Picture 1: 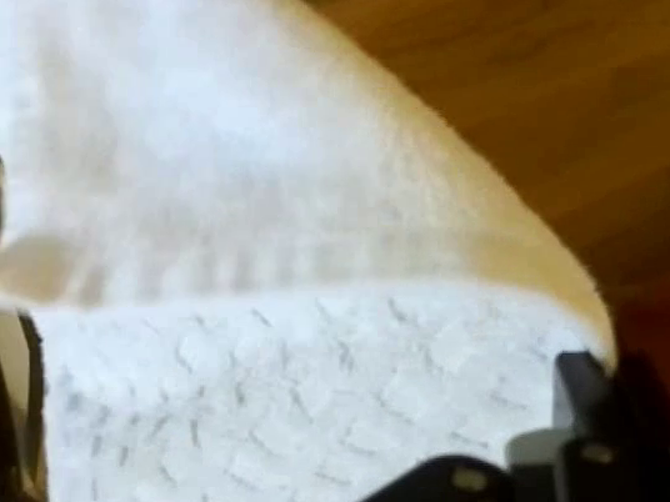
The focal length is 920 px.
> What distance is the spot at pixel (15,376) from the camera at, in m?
Depth: 0.626 metres.
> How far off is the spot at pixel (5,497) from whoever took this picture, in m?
Depth: 0.671 metres.
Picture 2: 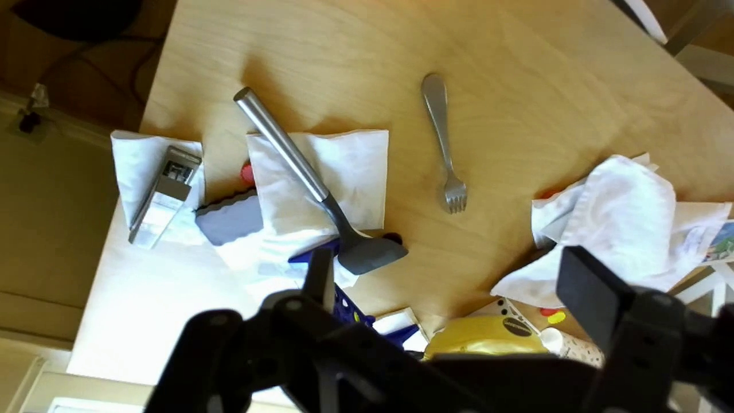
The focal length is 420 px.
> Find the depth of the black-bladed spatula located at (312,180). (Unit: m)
0.505 metres or so.
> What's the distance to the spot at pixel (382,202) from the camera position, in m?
Roughly 0.566 metres.
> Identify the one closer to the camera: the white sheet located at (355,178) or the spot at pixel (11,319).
I'd say the white sheet located at (355,178).
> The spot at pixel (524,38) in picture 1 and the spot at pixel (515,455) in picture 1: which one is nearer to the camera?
The spot at pixel (515,455) in picture 1 is in front.
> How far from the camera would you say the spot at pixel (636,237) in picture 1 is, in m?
I'd say 1.361 metres.
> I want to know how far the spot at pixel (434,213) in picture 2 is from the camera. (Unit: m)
Roughly 0.591 metres from the viewpoint.
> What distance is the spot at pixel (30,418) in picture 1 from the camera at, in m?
The spot at pixel (30,418) in picture 1 sits about 0.621 metres away.
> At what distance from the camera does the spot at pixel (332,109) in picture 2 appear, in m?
Roughly 0.471 metres from the viewpoint.
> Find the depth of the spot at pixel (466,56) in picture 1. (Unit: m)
I'd say 1.285 metres.
